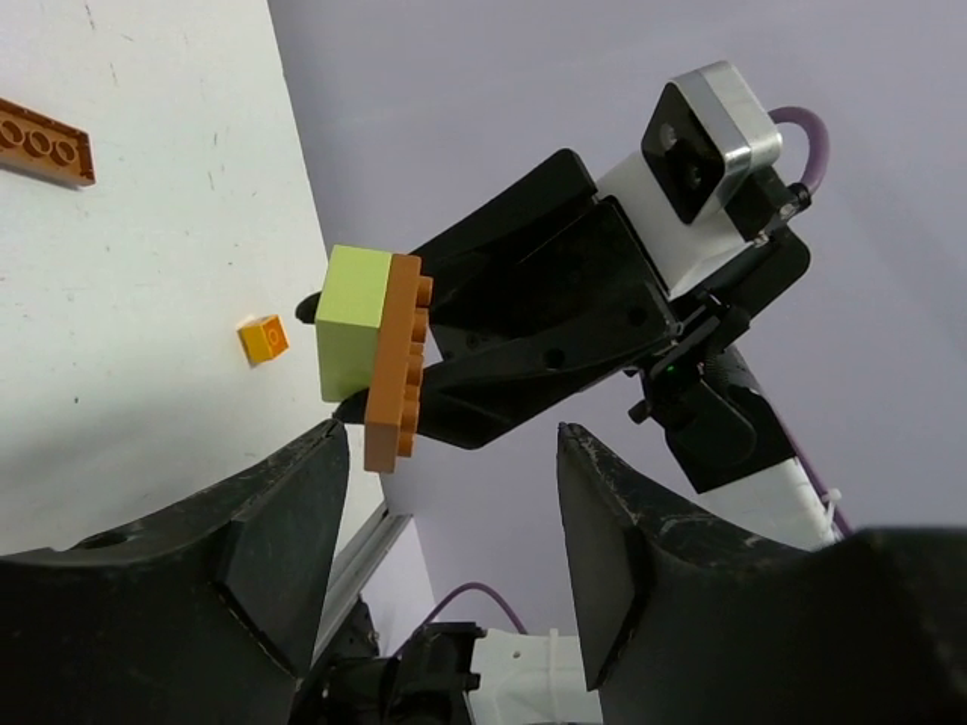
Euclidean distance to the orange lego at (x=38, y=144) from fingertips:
33 cm
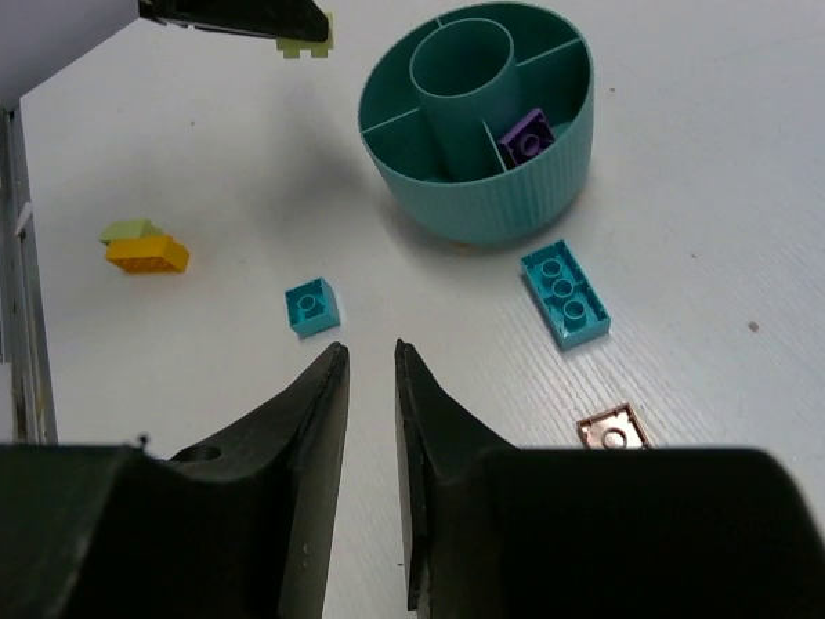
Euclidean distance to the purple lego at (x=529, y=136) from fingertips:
23 cm
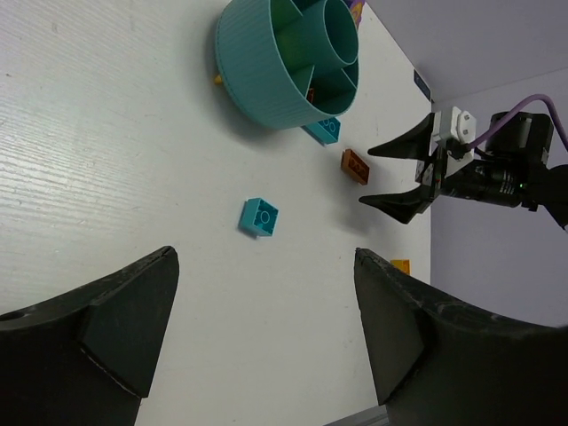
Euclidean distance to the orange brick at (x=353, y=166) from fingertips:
42 cm
